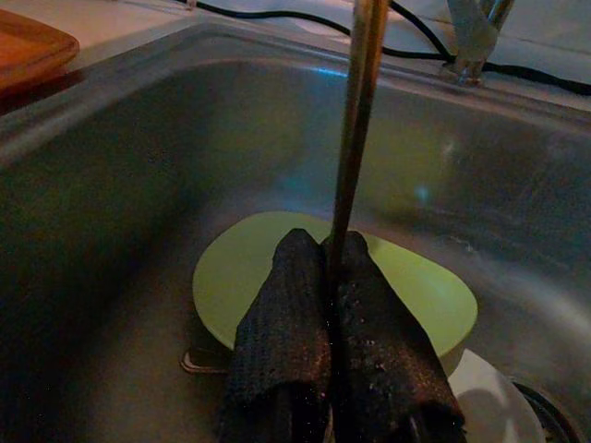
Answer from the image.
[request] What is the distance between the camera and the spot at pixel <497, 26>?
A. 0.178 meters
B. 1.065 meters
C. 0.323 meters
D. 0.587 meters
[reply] C.
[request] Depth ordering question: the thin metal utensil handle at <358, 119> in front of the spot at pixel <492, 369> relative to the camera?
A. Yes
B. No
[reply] A.
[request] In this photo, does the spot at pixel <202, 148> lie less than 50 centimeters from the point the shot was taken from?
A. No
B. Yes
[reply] B.
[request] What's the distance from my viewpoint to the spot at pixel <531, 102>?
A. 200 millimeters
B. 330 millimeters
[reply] B.
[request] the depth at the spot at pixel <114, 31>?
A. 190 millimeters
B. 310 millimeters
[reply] B.
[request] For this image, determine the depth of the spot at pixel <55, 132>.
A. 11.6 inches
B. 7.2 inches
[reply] B.
